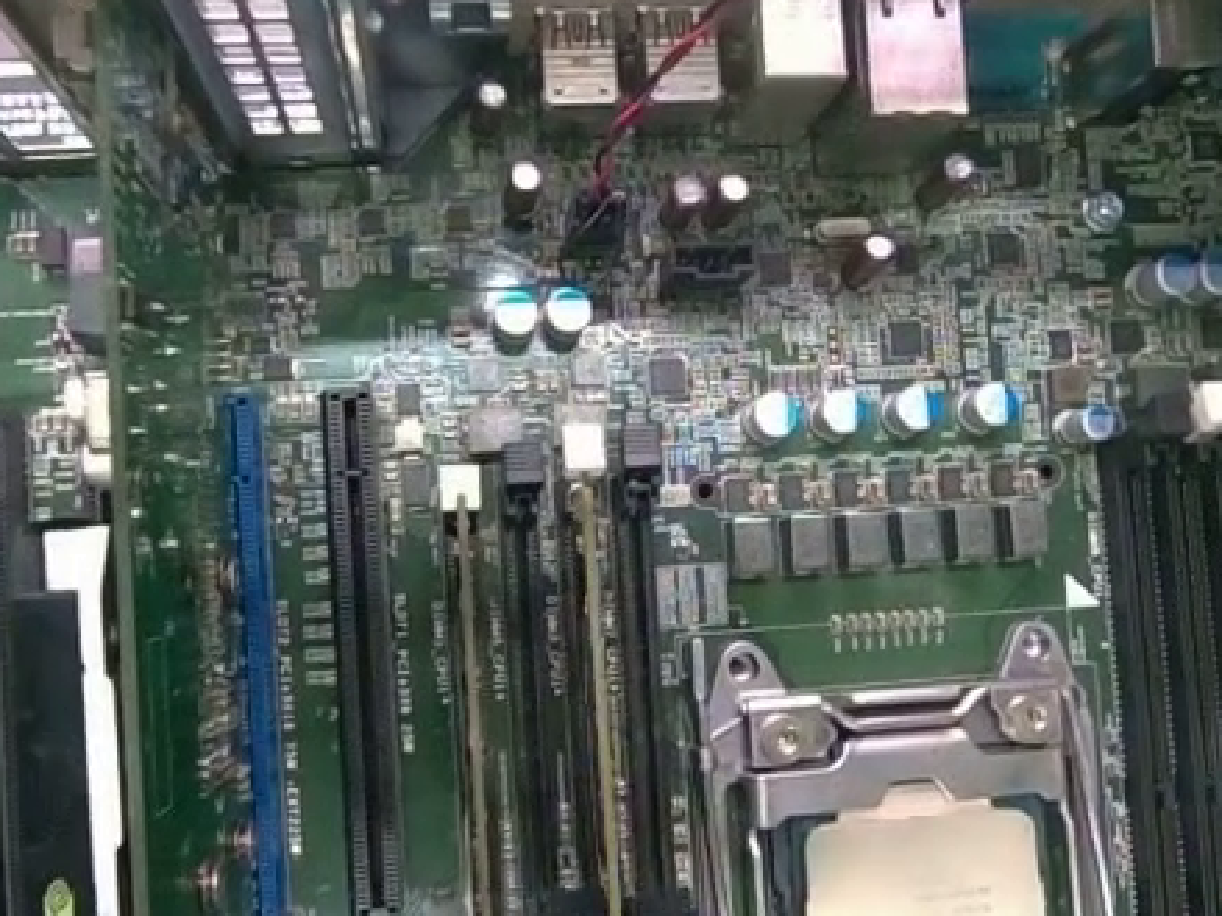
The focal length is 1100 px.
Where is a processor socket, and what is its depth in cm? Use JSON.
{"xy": [917, 870], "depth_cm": 19.5}
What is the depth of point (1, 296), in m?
0.19
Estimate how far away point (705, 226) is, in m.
0.20
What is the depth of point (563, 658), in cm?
19.5
